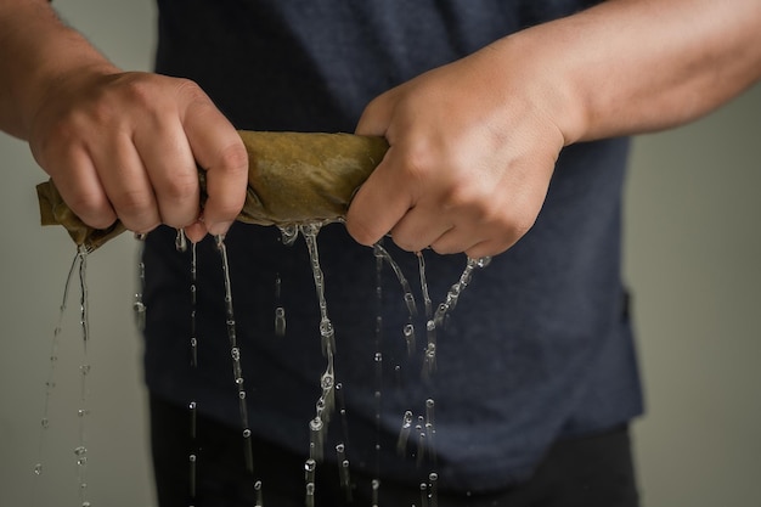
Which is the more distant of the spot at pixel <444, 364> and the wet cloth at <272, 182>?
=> the spot at pixel <444, 364>
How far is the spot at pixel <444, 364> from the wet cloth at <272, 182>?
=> 241 millimeters
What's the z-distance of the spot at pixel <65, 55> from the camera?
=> 796 millimeters
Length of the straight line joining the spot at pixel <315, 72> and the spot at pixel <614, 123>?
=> 185 millimeters
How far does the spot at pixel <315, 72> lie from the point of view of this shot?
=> 905 millimeters
